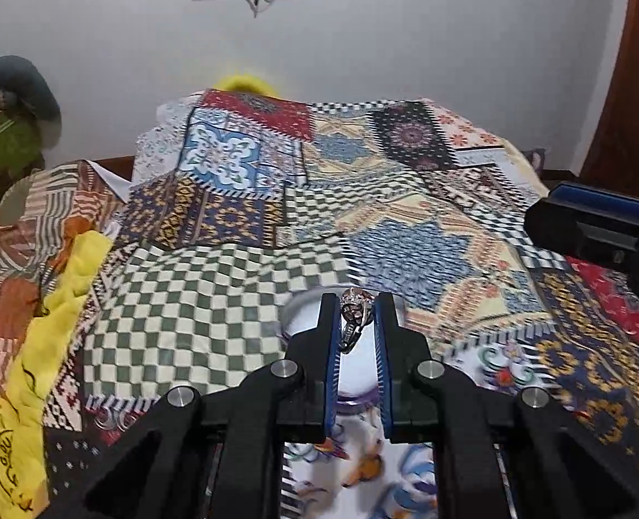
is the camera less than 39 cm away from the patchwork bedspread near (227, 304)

Yes

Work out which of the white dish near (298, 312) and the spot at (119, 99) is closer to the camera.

The white dish near (298, 312)

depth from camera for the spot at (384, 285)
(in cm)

31.0 cm

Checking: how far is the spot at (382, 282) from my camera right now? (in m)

0.313 m

